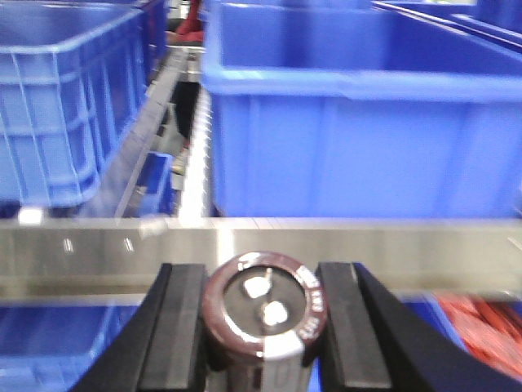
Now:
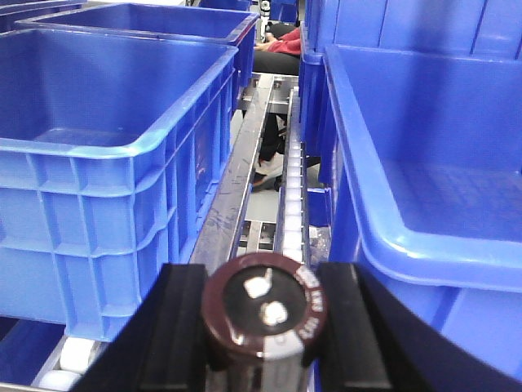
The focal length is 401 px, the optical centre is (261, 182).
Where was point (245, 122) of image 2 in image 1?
[159, 80]
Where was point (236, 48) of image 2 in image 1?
[141, 10]
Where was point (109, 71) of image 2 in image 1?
[30, 36]
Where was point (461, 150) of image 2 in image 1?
hidden
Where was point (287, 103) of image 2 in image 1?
[203, 72]
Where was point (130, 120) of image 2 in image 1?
hidden
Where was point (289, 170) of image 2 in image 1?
[198, 112]
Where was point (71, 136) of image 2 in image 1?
out of view
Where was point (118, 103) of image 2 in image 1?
hidden
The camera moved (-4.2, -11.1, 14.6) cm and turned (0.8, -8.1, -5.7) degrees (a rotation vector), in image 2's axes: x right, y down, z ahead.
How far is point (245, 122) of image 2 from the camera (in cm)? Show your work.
In image 1: (159, 80)
Lens distortion: small
Corrected for the turn = (159, 80) rotated by (-0.8, 8.1, 5.7) degrees = (228, 82)
Parallax in y = 82 − 122 = -40 px
Pixels from centre = 82 − 182 = -100 px
Depth = (focal length × move down − pixels from centre × move ahead) ÷ parallax = (401 × (-11.1) − (-100) × 14.6) ÷ (-40) = (-4451.1 − (-1460)) ÷ (-40) = -2991.1 ÷ (-40) = 74.8 cm
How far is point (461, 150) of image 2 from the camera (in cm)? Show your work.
In image 1: hidden, so can't triangulate
Depth ≈ 63.0 cm
